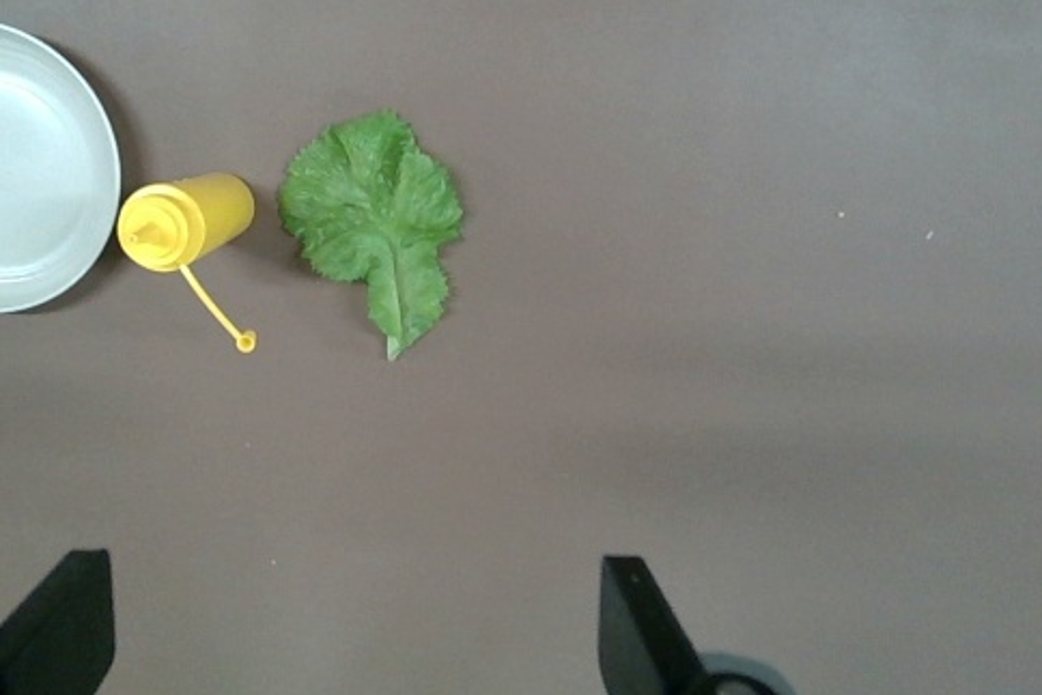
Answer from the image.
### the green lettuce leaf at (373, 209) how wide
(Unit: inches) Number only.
5.5

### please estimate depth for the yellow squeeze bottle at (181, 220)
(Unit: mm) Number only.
436

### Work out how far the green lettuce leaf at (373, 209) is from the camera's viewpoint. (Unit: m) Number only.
0.569

